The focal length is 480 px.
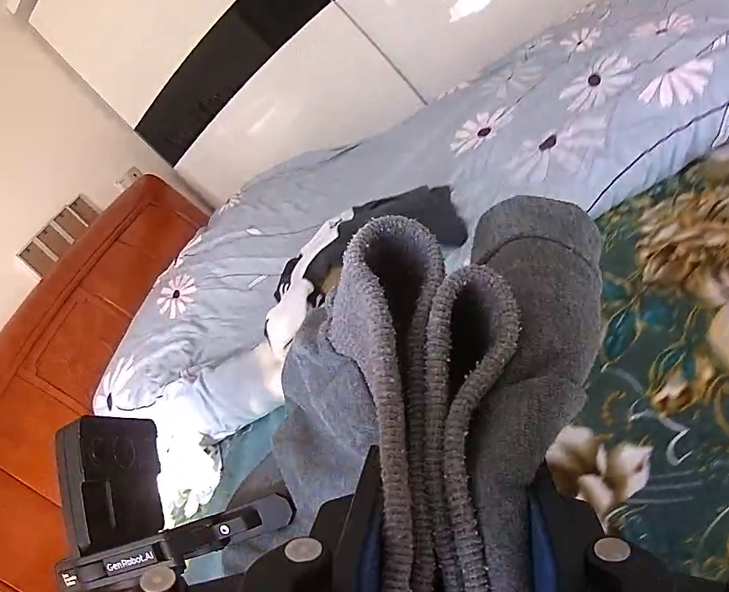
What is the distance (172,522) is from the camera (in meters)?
0.954

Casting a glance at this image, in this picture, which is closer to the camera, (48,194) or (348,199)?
(348,199)

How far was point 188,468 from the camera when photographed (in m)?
1.018

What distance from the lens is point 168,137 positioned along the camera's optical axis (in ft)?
6.801

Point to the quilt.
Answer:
(610, 88)

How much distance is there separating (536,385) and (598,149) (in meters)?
0.550

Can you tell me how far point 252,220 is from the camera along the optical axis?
1510 millimetres

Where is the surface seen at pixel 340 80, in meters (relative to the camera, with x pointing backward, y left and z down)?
(-1.821, 0.125, -0.876)

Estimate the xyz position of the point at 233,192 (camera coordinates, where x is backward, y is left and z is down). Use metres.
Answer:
(-2.208, 0.638, -0.495)

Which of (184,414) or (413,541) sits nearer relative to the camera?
(413,541)

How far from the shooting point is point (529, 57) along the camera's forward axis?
1143 mm

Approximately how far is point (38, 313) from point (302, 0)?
4.751 feet

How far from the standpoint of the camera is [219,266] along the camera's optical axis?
1.370 m

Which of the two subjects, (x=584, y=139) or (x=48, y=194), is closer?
(x=584, y=139)

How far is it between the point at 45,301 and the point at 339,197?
1.003 metres

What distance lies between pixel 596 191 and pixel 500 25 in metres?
1.416

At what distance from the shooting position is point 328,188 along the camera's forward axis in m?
1.565

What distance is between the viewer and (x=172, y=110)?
6.504 feet
